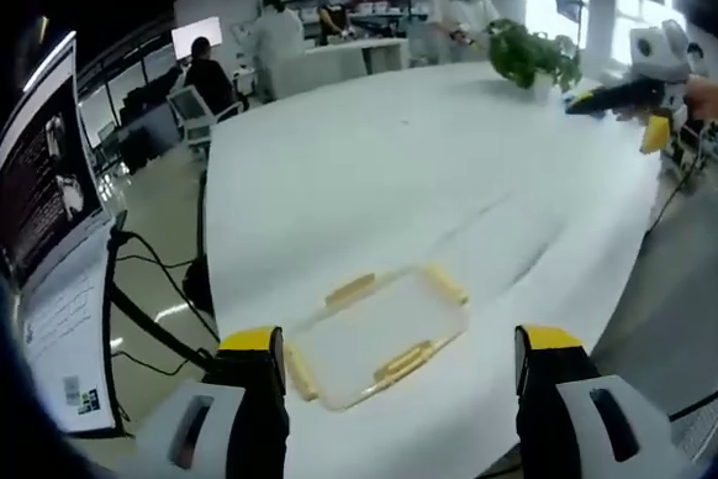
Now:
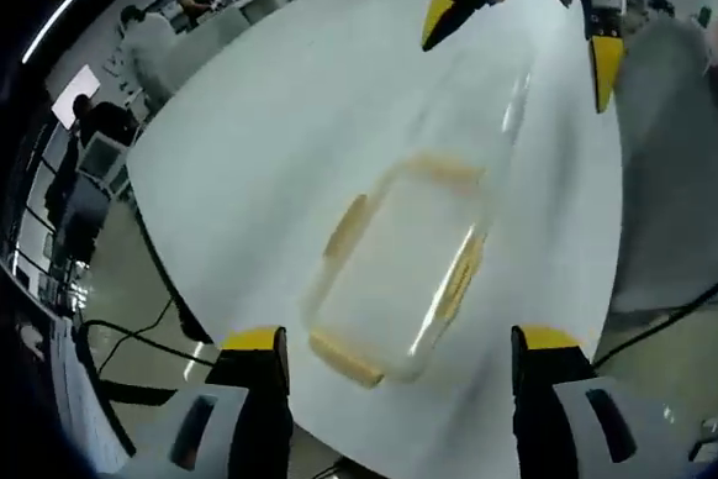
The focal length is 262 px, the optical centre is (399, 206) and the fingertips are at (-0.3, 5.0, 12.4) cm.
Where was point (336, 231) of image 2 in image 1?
[340, 289]
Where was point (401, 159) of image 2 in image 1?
[417, 261]
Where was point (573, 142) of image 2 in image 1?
[571, 298]
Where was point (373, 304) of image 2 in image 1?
[340, 349]
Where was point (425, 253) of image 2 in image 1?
[395, 334]
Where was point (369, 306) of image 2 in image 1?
[336, 349]
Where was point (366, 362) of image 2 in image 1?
[310, 381]
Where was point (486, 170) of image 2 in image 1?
[468, 302]
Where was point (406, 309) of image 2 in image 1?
[361, 363]
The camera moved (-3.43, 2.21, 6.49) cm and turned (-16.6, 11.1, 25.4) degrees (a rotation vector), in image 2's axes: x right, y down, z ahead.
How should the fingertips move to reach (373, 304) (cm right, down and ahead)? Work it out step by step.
Same point in image 1: (340, 349)
Lens distortion: too large to triangulate
Depth by eye ≈ 19.9 cm
Right of the camera ≈ -2.1 cm
Down from the camera ≈ 7.9 cm
Offset = (right, down, depth) - fingertips = (-2.1, 7.9, 19.9) - (-0.3, 5.0, 12.4) = (-1.8, 2.9, 7.5) cm
Between the fingers? no
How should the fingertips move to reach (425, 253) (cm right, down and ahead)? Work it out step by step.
Same point in image 1: (395, 334)
Lens distortion: too large to triangulate
Depth by eye ≈ 21.2 cm
Right of the camera = (x - centre x) * depth / focal length = (425 - 399) * 21.2 / 262 = 2.1 cm
Down from the camera = (y - centre y) * depth / focal length = (253 - 206) * 21.2 / 262 = 3.8 cm
Offset = (right, down, depth) - fingertips = (2.1, 3.8, 21.2) - (-0.3, 5.0, 12.4) = (2.4, -1.2, 8.8) cm
Between the fingers? no
